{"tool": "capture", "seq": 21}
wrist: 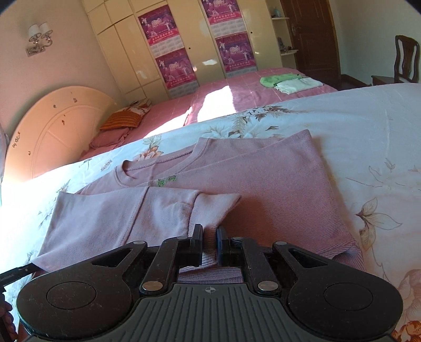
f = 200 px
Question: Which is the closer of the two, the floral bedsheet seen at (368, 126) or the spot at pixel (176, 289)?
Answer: spot at pixel (176, 289)

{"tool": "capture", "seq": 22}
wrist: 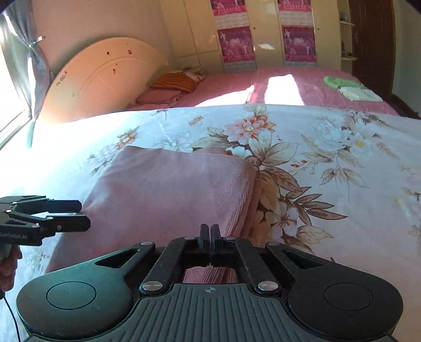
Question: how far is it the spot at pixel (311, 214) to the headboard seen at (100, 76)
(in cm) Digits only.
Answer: 150.0

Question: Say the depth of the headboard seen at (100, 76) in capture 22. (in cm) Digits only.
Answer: 109.5

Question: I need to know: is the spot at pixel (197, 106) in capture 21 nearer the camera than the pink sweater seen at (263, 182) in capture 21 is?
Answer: no

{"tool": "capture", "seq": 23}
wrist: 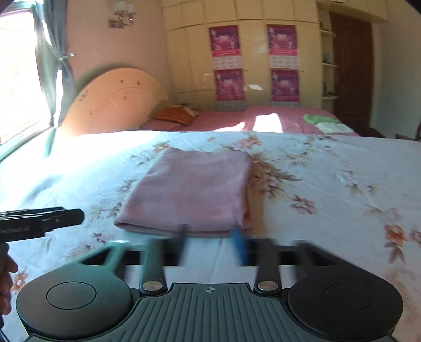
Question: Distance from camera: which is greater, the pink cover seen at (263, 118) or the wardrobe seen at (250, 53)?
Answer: wardrobe

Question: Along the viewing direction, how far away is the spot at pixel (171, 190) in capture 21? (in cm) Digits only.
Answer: 27.0

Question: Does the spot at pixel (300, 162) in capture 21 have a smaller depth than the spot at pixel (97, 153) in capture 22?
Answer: yes

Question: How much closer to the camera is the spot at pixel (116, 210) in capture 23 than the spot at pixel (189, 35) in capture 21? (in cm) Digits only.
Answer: 140.7

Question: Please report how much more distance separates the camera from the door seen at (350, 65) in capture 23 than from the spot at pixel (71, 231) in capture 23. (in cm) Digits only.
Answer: 177.2

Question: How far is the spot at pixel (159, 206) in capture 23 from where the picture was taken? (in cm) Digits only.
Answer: 34.1

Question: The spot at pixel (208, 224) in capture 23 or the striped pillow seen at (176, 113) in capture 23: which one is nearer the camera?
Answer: spot at pixel (208, 224) in capture 23

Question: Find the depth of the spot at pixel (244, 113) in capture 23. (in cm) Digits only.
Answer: 191.2

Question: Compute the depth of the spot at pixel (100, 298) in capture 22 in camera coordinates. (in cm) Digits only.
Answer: 4.6

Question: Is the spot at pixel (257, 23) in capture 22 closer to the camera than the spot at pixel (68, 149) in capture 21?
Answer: no

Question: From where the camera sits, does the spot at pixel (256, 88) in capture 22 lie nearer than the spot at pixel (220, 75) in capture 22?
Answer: yes

